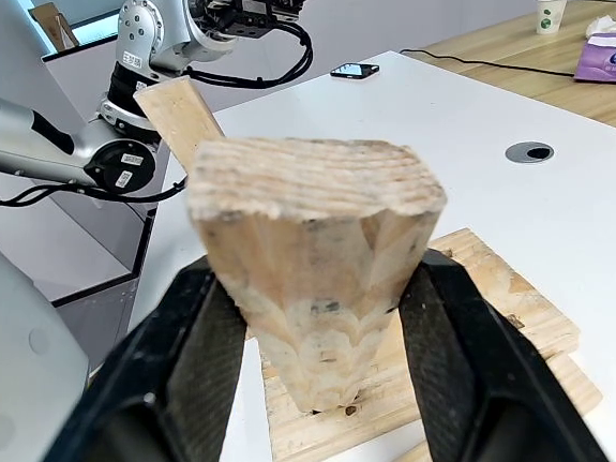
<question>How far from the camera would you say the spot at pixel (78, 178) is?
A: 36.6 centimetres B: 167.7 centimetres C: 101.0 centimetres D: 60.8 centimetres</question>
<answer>A</answer>
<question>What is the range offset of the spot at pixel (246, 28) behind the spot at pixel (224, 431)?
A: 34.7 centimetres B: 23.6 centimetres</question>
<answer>B</answer>
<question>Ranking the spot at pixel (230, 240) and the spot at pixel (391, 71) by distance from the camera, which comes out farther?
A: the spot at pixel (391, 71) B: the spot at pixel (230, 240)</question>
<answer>A</answer>
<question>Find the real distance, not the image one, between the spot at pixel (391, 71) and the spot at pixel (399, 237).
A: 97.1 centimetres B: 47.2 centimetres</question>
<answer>A</answer>
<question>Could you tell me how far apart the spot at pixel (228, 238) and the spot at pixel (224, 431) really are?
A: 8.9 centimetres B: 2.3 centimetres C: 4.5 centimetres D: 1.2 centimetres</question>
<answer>C</answer>
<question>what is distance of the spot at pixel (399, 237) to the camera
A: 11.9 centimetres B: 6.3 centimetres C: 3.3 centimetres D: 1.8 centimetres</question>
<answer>B</answer>
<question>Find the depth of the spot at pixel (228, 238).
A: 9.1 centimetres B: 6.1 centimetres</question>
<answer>B</answer>
